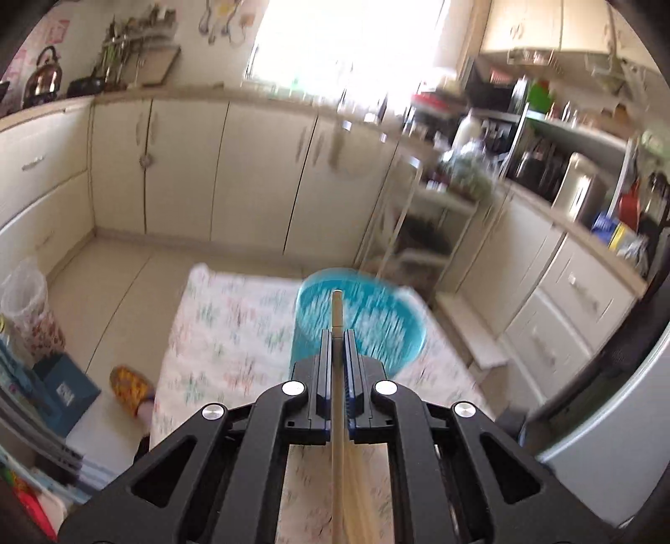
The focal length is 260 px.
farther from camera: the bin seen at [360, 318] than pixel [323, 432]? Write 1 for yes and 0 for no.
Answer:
1
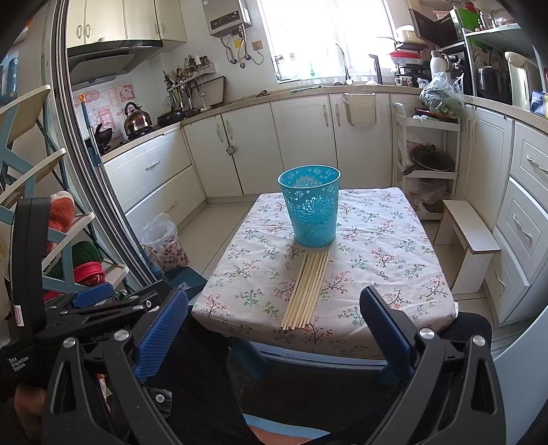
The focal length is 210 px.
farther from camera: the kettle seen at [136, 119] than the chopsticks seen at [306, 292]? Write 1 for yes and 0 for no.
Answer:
1
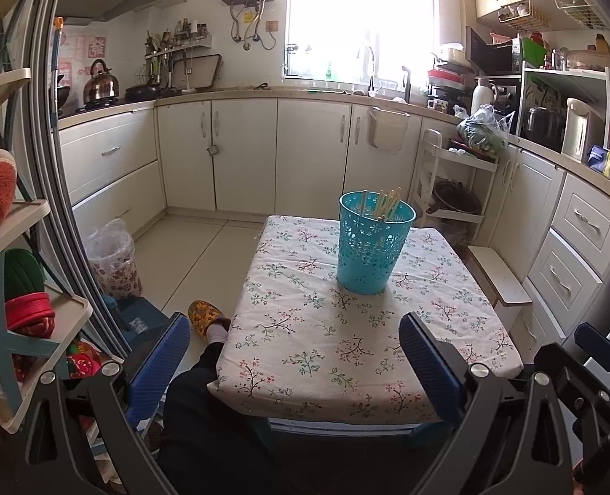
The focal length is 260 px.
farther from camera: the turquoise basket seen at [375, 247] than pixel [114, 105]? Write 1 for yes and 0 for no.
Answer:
0
